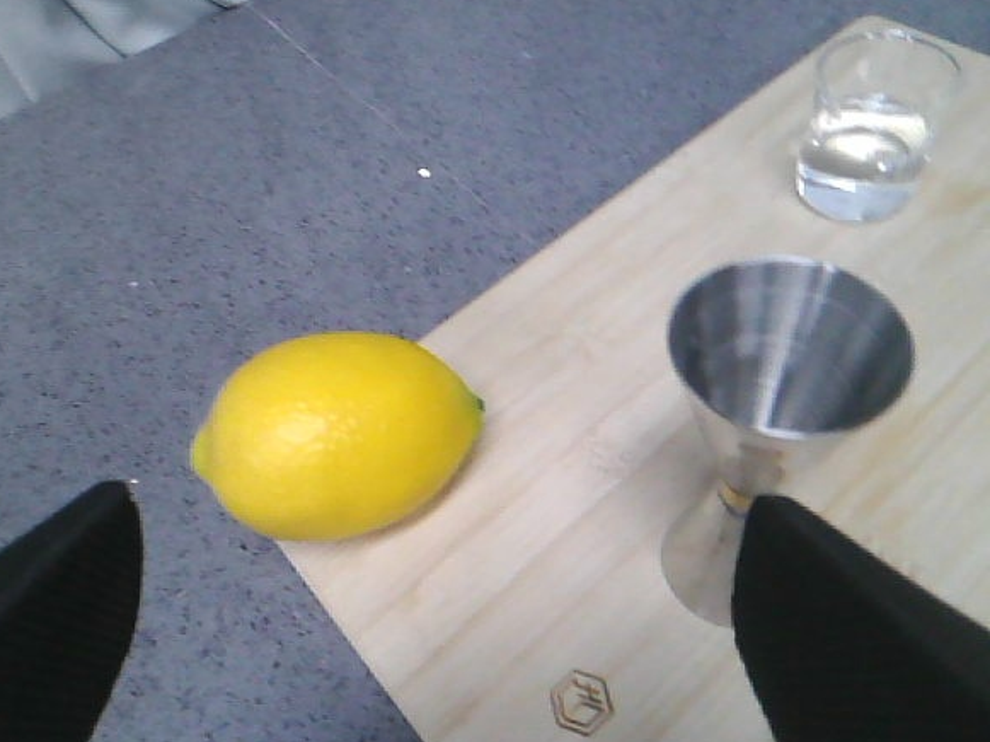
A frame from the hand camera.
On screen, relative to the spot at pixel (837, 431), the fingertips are lower.
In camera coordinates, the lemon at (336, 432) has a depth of 0.25 m.
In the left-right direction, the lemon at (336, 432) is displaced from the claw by 0.03 m to the left.
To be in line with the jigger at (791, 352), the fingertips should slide 0.08 m to the right.
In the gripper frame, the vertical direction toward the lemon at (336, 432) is down.
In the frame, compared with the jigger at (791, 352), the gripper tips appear lower.
